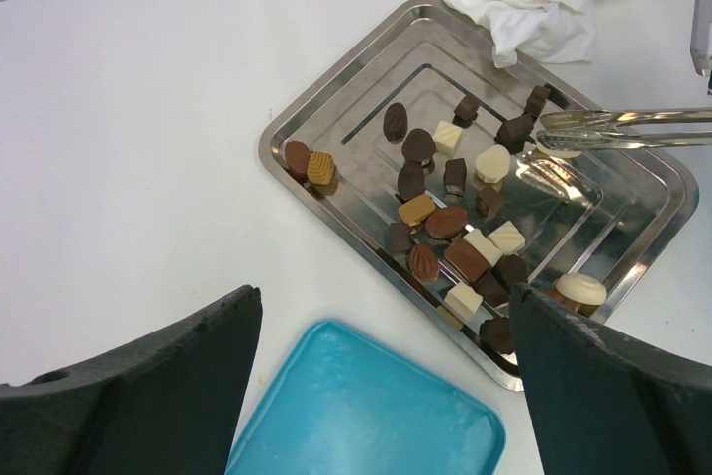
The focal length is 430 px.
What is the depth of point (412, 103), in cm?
43.0
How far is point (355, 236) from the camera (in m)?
0.388
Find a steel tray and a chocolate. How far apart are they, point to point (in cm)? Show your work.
Steel tray: at (599, 208), depth ≈ 38.5 cm
Chocolate: at (448, 220), depth ≈ 37.5 cm
Offset across the image ≈ 13.9 cm
Depth offset = 38.5 - 37.5 = 1.0 cm
Straight-line distance = √(offset across the image² + depth offset²) = √(13.9² + 1.0²) = 13.9 cm
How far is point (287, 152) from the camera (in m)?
0.406
